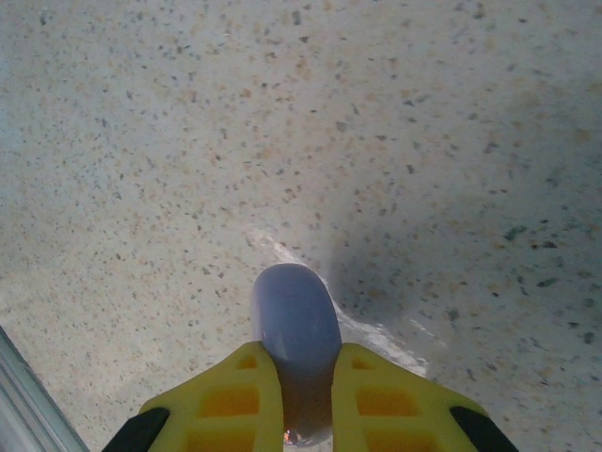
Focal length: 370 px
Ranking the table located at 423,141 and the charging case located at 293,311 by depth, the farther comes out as the table.
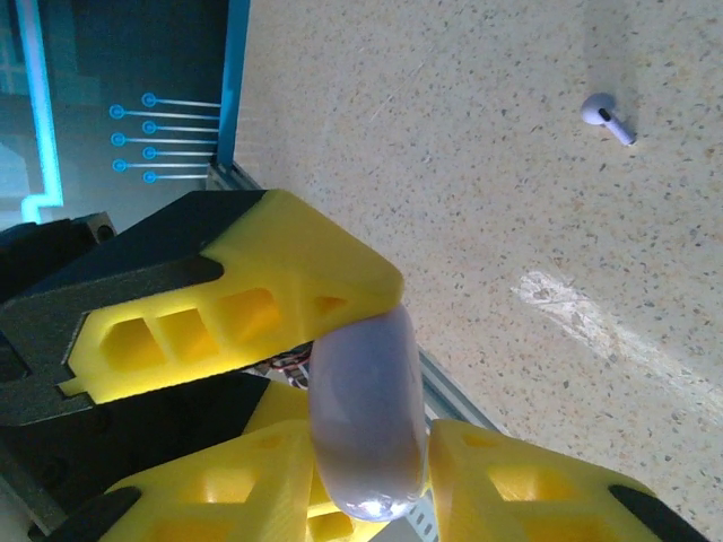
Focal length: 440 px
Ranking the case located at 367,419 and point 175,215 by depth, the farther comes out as point 175,215.
